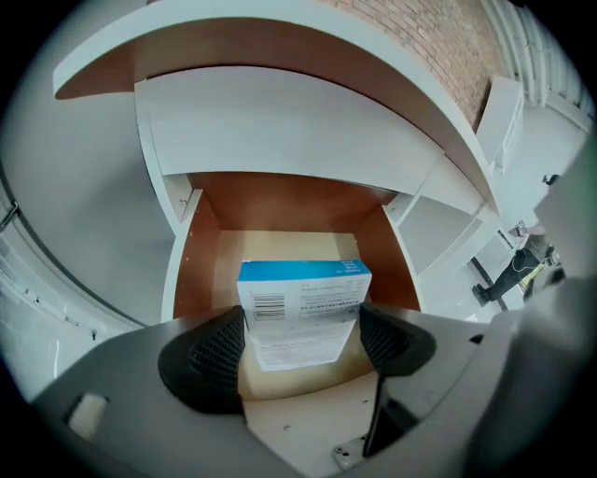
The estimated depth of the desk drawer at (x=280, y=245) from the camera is 26.4 cm.
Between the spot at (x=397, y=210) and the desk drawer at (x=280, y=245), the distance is 21.6 cm.
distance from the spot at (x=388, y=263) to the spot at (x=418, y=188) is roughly 12.5 cm
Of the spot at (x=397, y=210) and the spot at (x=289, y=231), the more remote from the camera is the spot at (x=289, y=231).
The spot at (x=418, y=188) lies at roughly 16.6 cm from the camera.
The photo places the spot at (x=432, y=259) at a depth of 53.0 cm.
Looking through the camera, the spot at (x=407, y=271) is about 17.0 cm away.
